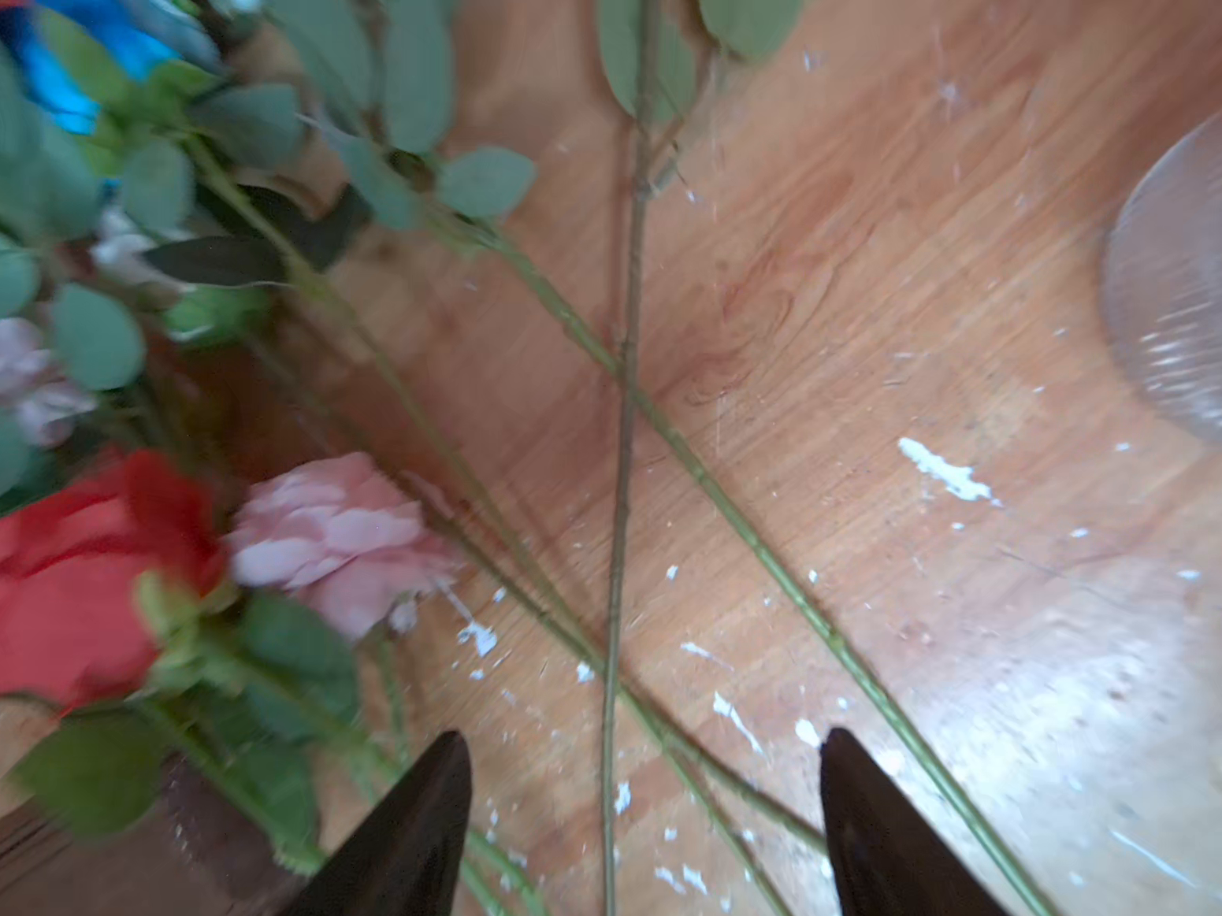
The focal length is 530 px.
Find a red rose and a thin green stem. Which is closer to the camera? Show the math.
Red rose: at (16, 615), depth ~ 13.7 cm
Thin green stem: at (577, 329), depth ~ 18.7 cm
Depths: 13.7 < 18.7
Closer to the camera: red rose
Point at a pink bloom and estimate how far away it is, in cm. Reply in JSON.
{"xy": [331, 539], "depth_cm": 17.1}
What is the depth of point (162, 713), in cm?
17.6
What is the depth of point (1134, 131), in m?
0.14
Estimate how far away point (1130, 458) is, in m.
0.15
